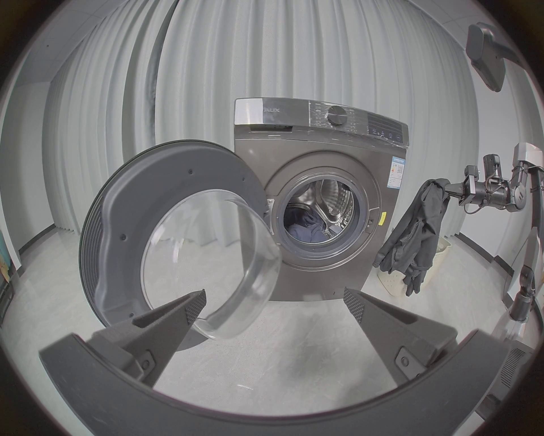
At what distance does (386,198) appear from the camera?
0.45 metres

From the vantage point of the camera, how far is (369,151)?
0.39m

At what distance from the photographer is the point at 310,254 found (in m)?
0.56

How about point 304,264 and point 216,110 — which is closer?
point 304,264

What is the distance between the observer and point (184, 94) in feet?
2.17

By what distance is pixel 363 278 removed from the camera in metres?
0.61

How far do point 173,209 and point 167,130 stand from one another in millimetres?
978

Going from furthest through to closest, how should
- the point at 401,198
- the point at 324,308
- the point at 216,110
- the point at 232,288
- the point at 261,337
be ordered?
the point at 401,198, the point at 216,110, the point at 324,308, the point at 261,337, the point at 232,288

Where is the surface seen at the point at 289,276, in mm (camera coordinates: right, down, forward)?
(75, 249, 592)

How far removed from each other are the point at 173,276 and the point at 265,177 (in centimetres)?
35.2

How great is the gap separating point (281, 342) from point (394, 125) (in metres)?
0.91

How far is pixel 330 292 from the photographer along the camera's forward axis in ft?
2.10

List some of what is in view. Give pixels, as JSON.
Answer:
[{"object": "garment", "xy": [416, 232]}]

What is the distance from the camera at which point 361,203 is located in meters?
0.46

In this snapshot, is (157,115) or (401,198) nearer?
(157,115)

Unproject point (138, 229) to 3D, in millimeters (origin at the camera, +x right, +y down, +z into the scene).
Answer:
(-168, 16, 145)

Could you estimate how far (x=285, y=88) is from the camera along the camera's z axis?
2.292 feet

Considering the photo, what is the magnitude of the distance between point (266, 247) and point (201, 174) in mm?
221
